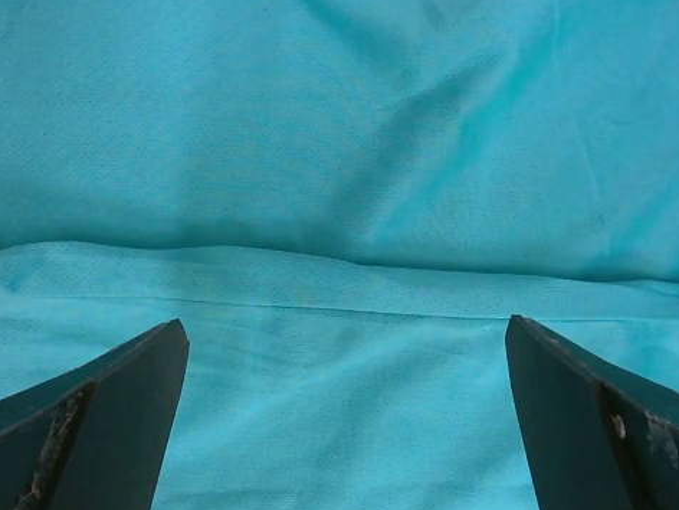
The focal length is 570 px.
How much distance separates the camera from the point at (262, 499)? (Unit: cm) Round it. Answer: 24 cm or so.
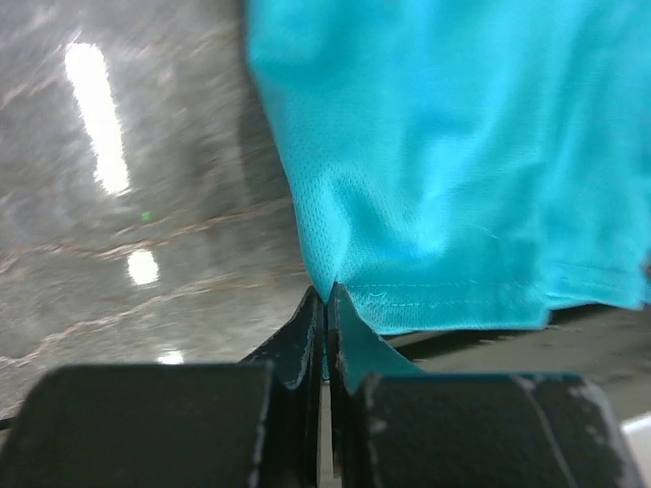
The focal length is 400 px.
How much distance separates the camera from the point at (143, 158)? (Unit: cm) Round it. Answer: 13 cm or so.
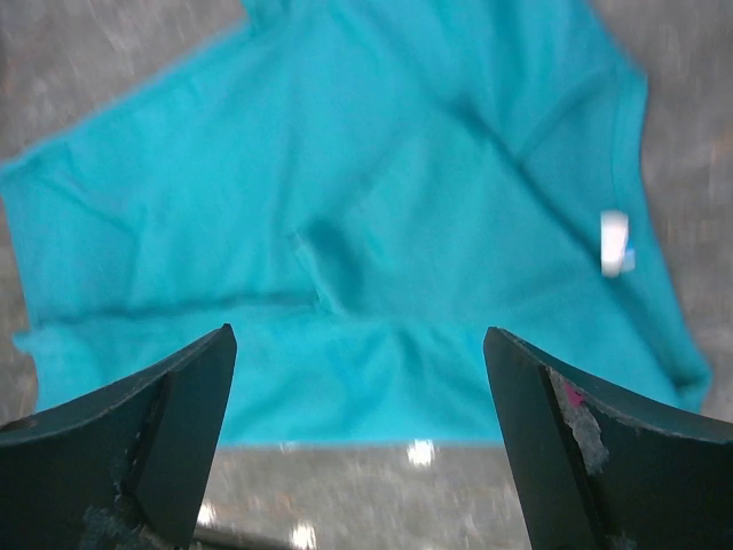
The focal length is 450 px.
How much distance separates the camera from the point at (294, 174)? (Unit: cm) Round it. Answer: 31 cm or so.
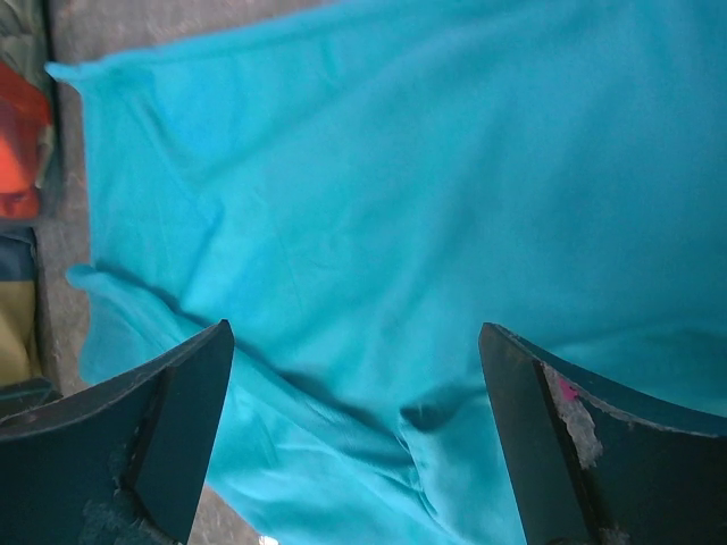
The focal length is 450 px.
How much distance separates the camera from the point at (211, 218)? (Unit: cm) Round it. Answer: 29 cm or so.
